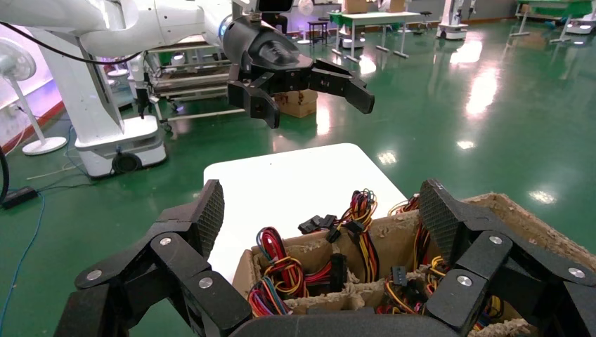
Q1. Distance from camera to the point at [447, 95]: does it exceed 8 meters? Answer yes or no.
A1. no

Q2. Tell me if the point at [431, 77] is nearer to the camera than 2 meters. Answer yes or no.
A2. no

Q3. the point at [531, 203] further than 3.4 meters from cam
Answer yes or no.
A3. no

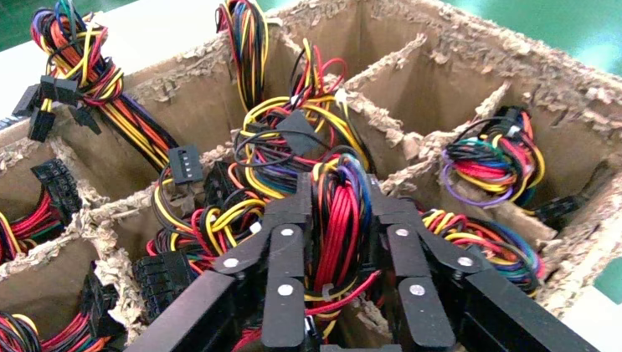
Q4. Distance from camera to the point at [208, 297]: does it exceed 0.16 meters? Answer yes or no.
A4. no

Q5. Tell me if the point at [74, 275] is nearer to the camera than 0.09 meters. Answer yes or no.
A5. no

Q6. the point at [456, 20] further than 0.5 meters from cam
Answer yes or no.
A6. no

